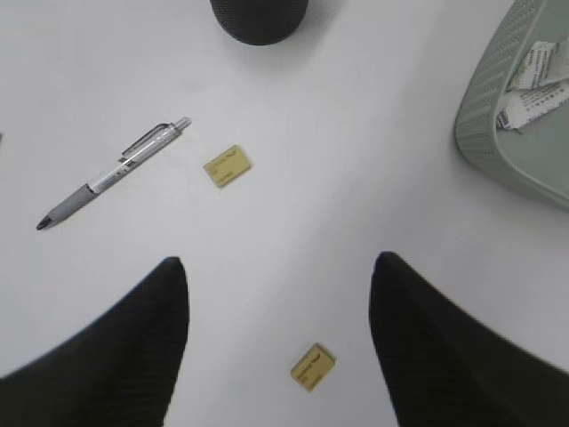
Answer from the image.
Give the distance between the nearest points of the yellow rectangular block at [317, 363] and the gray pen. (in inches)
7.9
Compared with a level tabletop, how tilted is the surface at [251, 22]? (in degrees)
84
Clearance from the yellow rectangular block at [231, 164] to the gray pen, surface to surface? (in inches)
1.3
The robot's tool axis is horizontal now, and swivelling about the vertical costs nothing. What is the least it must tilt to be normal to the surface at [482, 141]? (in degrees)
8
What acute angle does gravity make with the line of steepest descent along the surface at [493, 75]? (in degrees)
2
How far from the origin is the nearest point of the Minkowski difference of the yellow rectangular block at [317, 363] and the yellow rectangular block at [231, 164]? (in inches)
5.9
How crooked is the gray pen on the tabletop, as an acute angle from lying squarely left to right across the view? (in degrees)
36
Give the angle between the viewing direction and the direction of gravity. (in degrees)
6
